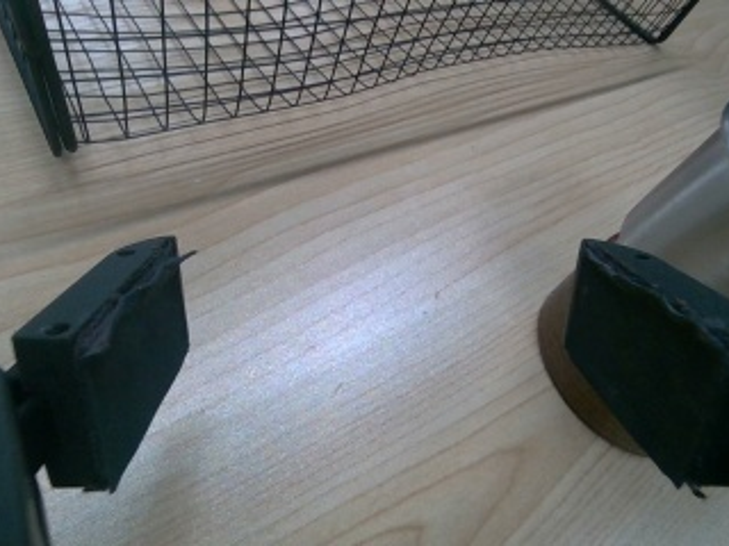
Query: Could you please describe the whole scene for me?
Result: Two dark gripper fingers are held open above a pale surface with a wood grain pattern. A black wire mesh item runs along the top of the view, and a greyish object with a round brown base stands on the right, partly behind one finger. The middle of the surface is clear, with a soft patch of reflected light.
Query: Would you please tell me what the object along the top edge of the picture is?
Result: A black wire mesh basket
Query: Estimate depth: the basket at (320, 58). Answer in a sentence.
Result: From the viewpoint of this photo, the basket at (320, 58) is 22.8 cm away.
Query: Distance of the surface at (449, 71) from the lens? Answer in a sentence.
Result: The camera is separated from the surface at (449, 71) by 25.1 cm.
Query: Find the distance between the surface at (256, 69) and the camera. Tell me briefly.
Result: The depth at the surface at (256, 69) is 21.3 cm.
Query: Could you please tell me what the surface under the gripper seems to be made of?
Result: Light wood or wood-effect laminate
